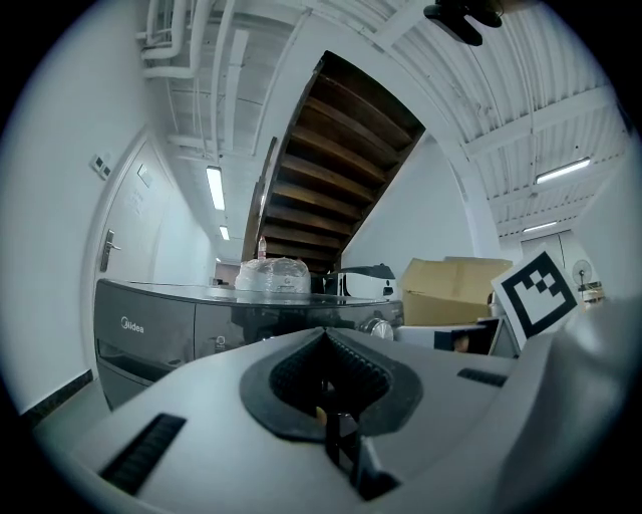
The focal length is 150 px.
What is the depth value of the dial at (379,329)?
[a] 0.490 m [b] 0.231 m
[b] 0.231 m

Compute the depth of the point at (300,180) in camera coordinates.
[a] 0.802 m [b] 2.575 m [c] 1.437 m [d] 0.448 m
[c] 1.437 m

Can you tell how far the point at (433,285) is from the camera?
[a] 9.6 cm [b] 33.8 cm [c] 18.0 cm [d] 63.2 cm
[d] 63.2 cm

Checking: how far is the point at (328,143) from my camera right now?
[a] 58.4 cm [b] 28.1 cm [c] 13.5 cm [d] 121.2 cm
[d] 121.2 cm

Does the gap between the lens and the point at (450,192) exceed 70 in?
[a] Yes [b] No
[b] No

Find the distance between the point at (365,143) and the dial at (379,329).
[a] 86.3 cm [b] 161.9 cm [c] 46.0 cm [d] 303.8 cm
[b] 161.9 cm

